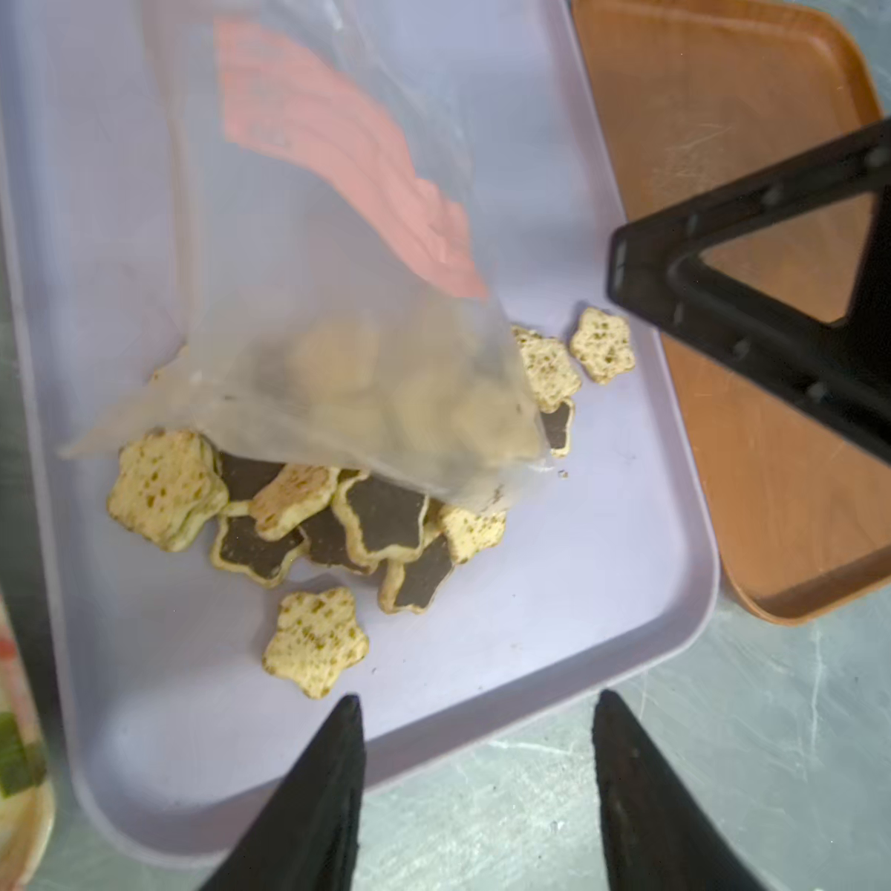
(1) what's the side-to-side gap from the fingers to the lilac tray at [589, 598]
Reply in plain English.
Solution: The lateral offset of the lilac tray at [589, 598] from the gripper fingertips is 4.2 centimeters to the right.
(2) From the fingertips, how far forward (along the gripper axis) is the wooden tray at [728, 85]? Reply in plain English.
Solution: In the pointing direction, the distance still to close between the jaws and the wooden tray at [728, 85] is 27.6 centimeters.
(3) Shift the hand to face the wooden tray at [728, 85]: how much over and up or down? Reply in plain English.
Solution: Lining up the fingers on the wooden tray at [728, 85] means moving them 14.0 centimeters to the right and 12.8 centimeters up.
